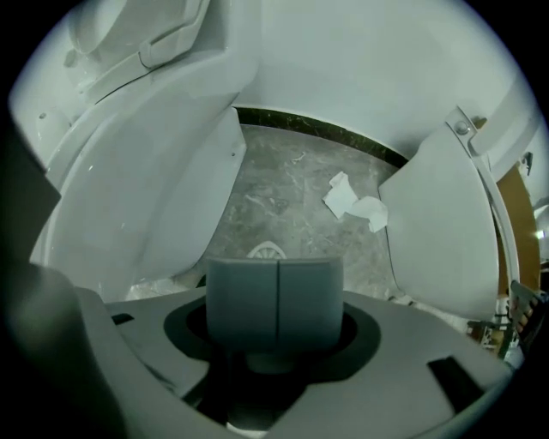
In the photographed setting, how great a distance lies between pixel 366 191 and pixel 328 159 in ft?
0.76

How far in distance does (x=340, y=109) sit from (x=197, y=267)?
0.83m

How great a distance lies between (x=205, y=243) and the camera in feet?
1.20

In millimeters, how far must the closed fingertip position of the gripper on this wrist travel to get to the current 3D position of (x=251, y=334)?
53

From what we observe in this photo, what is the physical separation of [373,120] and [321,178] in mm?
397

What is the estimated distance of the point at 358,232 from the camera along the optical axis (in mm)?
448

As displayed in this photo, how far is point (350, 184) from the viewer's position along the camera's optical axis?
0.51 m

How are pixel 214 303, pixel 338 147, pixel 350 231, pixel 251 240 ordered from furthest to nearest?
pixel 338 147 > pixel 350 231 > pixel 251 240 > pixel 214 303

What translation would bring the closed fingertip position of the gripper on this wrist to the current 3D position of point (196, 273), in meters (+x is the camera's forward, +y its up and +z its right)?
(0.261, -0.122, -0.241)

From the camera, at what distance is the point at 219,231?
40.6 centimetres

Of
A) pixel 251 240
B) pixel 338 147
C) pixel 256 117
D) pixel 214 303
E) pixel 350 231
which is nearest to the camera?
pixel 214 303

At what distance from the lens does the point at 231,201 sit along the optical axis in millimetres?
440

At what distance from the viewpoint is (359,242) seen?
438 millimetres

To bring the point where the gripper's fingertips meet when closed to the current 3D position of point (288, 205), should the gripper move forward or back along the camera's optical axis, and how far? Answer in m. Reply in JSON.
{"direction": "forward", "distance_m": 0.346}

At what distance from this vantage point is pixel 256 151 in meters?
0.51

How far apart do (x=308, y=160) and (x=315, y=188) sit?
13.7cm

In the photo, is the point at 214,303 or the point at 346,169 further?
the point at 346,169

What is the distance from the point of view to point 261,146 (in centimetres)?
52.0

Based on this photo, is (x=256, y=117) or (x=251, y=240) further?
(x=256, y=117)

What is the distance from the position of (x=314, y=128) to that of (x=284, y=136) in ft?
0.51

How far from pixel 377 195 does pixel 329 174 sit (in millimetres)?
261

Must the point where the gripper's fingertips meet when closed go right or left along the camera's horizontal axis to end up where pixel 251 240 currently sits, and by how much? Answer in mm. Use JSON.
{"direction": "left", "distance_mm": 62}

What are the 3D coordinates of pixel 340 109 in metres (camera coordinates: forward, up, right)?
(0.418, 0.472, 0.287)

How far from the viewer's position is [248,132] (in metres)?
0.54

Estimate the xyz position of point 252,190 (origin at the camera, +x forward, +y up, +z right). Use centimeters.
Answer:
(45.6, 10.3, -7.4)

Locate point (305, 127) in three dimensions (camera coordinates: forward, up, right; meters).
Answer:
(0.535, 0.442, 0.156)

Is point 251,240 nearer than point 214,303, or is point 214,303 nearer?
point 214,303
